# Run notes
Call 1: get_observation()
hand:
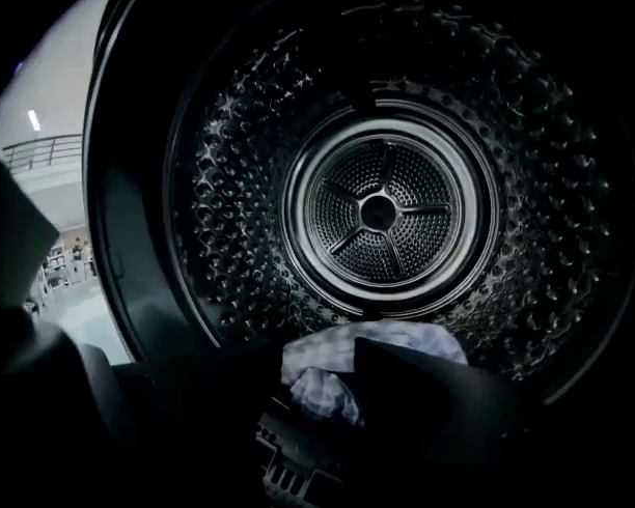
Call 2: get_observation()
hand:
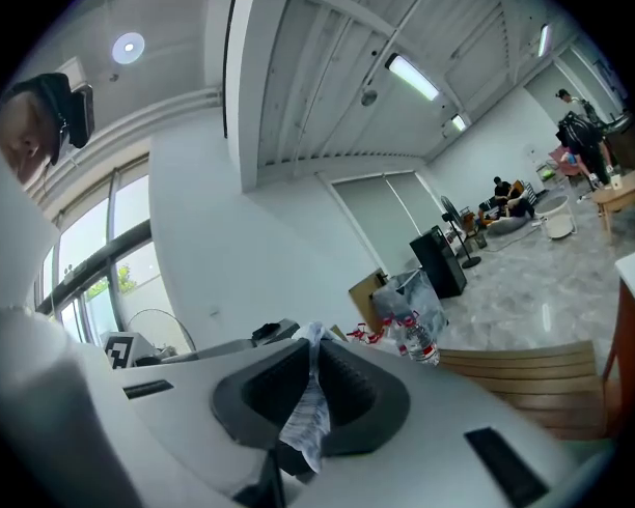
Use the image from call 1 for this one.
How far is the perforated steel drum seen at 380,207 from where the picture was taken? Estimated at 42.8cm.
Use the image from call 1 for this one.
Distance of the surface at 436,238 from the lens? 38.3cm or so.
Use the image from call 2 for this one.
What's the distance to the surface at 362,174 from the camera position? Maybe 281.1cm.
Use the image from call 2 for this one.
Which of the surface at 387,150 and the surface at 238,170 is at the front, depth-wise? The surface at 238,170 is the nearer one.
